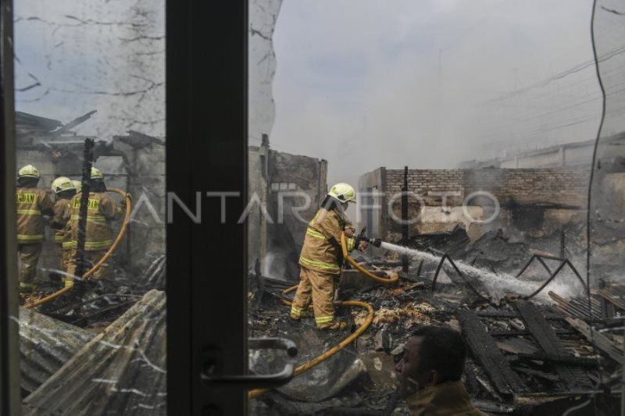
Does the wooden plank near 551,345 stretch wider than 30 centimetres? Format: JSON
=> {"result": false}
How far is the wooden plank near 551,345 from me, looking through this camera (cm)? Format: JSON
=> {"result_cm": 418.2}
